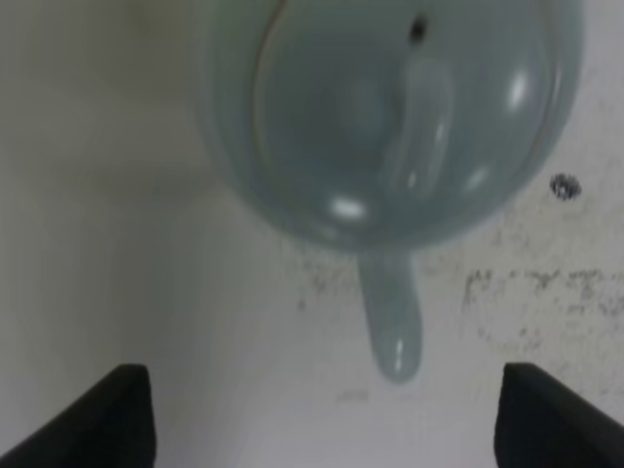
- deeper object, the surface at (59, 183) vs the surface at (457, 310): the surface at (457, 310)
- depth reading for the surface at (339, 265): 19.9cm
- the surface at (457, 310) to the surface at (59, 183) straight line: 13.8cm
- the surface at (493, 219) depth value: 19.6cm
